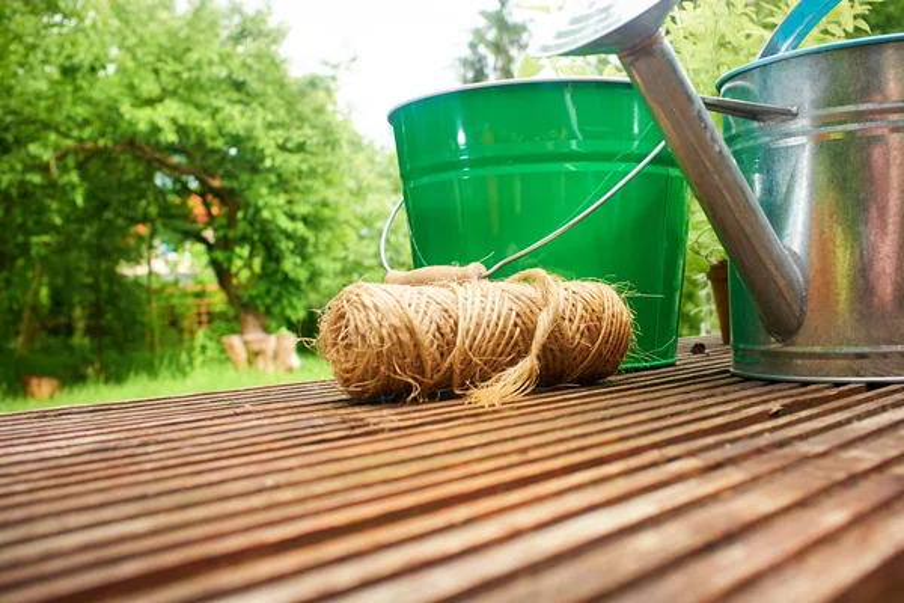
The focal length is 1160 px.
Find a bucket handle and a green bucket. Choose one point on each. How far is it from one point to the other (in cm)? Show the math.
Bucket handle: at (543, 240), depth ≈ 86.0 cm
Green bucket: at (543, 184), depth ≈ 91.1 cm
Difference across the image ≈ 4.7 cm
Depth difference = 91.1 − 86.0 = 5.1 cm
Distance = √(difference across the image² + depth difference²) = √(4.7² + 5.1²) = 6.9 cm
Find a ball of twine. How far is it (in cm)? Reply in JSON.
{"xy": [473, 336], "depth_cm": 78.4}
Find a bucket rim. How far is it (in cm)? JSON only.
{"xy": [506, 85], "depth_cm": 90.5}
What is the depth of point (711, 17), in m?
1.182
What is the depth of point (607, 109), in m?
0.921
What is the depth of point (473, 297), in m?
0.794
